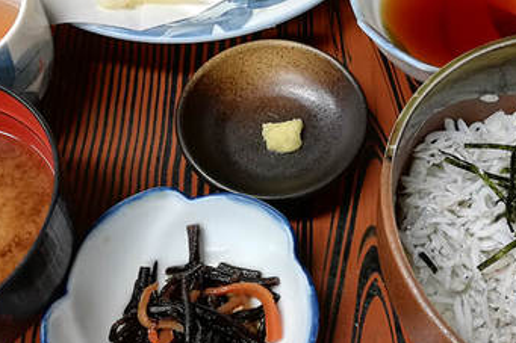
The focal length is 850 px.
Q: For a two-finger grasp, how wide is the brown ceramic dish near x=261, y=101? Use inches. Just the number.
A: 3.8
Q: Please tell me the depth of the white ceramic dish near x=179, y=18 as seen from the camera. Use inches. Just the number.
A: 17.6
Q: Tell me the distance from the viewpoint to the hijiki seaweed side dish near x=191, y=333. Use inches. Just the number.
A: 13.9
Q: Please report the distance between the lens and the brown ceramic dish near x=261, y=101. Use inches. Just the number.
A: 17.5
